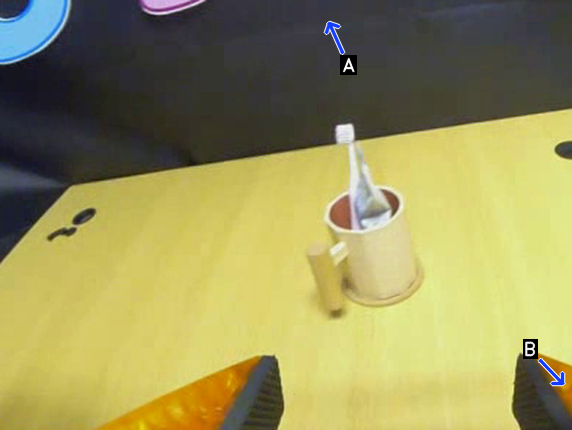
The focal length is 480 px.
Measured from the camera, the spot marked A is 605 mm away.
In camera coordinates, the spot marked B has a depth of 111 mm.
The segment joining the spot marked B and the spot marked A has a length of 611 mm.
